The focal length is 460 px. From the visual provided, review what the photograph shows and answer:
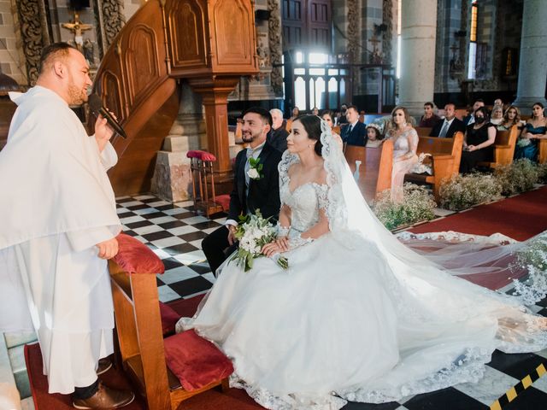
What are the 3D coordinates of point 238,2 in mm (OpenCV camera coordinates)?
(-515, -2937, 6703)

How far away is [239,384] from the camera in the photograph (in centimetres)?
279

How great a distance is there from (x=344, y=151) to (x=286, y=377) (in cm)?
462

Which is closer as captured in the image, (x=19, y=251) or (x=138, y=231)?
(x=19, y=251)

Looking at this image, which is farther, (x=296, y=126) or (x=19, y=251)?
(x=296, y=126)

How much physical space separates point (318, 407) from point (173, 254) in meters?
3.19

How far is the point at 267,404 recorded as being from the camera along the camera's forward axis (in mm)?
2564

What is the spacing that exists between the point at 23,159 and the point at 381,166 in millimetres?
4780

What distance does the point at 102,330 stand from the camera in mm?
2539

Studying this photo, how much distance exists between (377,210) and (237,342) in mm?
3697

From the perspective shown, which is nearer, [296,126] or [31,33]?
[296,126]

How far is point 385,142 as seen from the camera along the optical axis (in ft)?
19.9

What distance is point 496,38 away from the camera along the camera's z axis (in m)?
22.0

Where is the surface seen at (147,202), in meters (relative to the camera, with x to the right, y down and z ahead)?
(-2.17, -0.04, 7.95)

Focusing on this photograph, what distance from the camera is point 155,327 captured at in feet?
7.66

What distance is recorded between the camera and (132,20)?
7.10 m

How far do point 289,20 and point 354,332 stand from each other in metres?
14.9

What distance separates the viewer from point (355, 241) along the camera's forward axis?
318cm

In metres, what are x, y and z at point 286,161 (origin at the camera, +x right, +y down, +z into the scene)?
(0.10, -0.33, 3.51)

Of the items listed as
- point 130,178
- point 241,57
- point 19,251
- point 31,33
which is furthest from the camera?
point 31,33

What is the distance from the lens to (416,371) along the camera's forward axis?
9.05 ft

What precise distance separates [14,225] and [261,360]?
1501 millimetres

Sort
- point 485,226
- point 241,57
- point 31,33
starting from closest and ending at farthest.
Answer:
1. point 485,226
2. point 241,57
3. point 31,33
